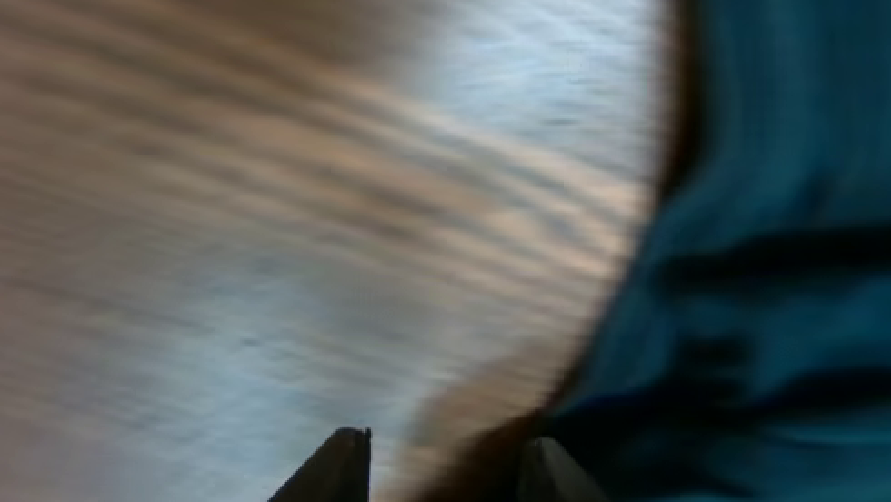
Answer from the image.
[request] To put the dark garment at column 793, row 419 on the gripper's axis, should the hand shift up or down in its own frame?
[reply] Down
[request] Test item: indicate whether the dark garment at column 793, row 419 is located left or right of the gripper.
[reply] right
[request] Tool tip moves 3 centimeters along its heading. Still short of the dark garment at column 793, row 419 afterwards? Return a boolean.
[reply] True
